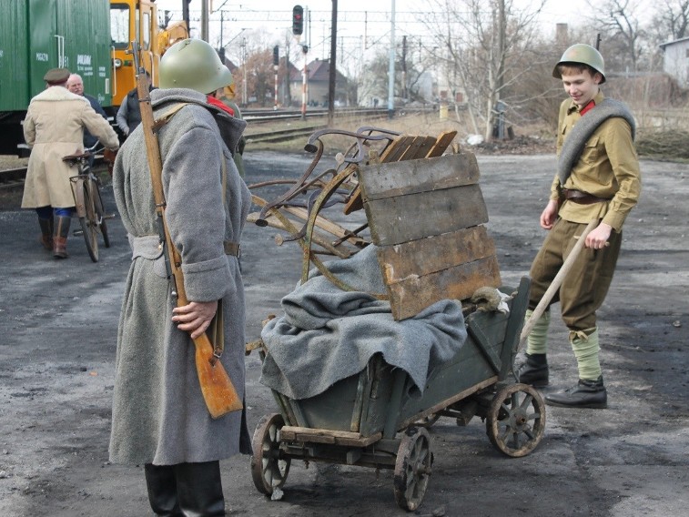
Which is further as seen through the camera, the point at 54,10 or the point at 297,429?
the point at 54,10

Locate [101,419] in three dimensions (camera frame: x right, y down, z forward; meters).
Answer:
(-1.33, 0.88, 6.17)

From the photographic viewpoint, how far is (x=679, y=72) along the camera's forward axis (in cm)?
6913

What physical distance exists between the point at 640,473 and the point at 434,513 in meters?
1.17

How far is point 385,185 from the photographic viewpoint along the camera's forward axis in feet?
15.9

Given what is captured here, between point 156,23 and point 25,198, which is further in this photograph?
point 156,23

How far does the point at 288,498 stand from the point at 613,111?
9.66 feet

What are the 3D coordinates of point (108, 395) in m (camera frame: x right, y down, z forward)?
(-1.40, 0.81, 6.66)

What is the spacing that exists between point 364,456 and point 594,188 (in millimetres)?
2464

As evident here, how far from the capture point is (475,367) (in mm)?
5385

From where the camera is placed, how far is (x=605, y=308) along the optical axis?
31.6 ft

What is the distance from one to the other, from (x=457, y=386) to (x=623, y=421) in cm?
149

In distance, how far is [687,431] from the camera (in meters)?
6.06

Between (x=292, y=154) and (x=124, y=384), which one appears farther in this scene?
(x=292, y=154)

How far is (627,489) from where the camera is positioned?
5117 millimetres

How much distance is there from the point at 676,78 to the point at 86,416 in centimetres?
5821

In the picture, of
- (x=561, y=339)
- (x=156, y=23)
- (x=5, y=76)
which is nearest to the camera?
(x=561, y=339)

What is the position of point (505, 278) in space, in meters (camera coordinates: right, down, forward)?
(1.56, 0.20, 10.92)

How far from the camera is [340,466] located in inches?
215

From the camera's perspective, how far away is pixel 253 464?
4827 millimetres

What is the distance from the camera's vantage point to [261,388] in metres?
6.87

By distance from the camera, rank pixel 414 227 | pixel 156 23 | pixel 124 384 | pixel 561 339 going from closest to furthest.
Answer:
pixel 124 384 → pixel 414 227 → pixel 561 339 → pixel 156 23

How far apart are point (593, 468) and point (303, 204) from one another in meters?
1.88
